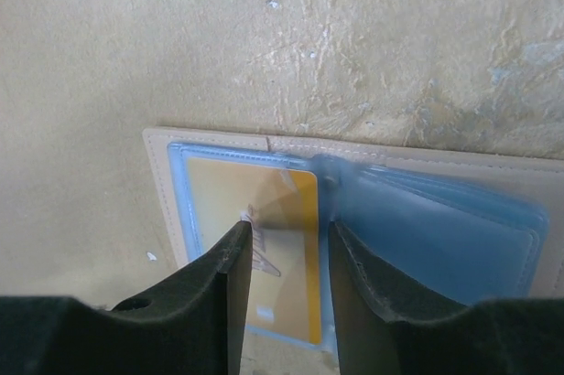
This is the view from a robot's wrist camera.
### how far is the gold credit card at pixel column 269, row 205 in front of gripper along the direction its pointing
1.2cm

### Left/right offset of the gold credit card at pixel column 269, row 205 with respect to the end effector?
Left by 0.8cm

